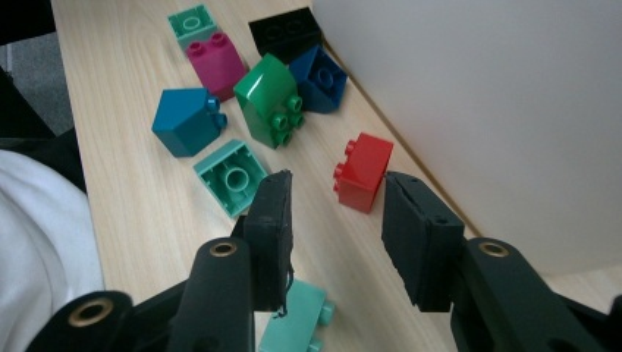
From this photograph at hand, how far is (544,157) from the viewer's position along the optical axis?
114 millimetres

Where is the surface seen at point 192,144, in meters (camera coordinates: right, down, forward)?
(-0.075, -0.020, 0.203)

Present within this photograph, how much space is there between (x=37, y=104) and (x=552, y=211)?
58.05 inches

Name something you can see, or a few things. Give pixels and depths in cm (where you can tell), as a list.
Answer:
- mint brick (294, 327): 13.0 cm
- magenta brick (214, 62): 21.6 cm
- red brick (363, 172): 16.2 cm
- teal brick (217, 188): 18.1 cm
- blue brick (319, 81): 20.7 cm
- bin wall (500, 110)

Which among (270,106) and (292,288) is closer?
(292,288)

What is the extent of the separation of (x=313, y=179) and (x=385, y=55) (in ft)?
0.270

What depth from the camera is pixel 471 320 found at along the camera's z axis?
0.067 m

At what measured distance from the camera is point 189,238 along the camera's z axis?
18.5 cm

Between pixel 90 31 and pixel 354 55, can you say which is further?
pixel 90 31

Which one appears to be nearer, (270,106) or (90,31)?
(270,106)

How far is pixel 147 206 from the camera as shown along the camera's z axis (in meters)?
0.196

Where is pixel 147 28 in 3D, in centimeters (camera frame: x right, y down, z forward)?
(-14.3, -12.9, 27.8)

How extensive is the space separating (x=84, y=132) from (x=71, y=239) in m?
0.075

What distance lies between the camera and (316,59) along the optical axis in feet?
0.699

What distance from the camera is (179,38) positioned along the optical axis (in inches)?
9.18

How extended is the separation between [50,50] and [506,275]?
1.674 meters

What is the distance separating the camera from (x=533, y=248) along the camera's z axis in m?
0.140

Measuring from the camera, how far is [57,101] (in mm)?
1115
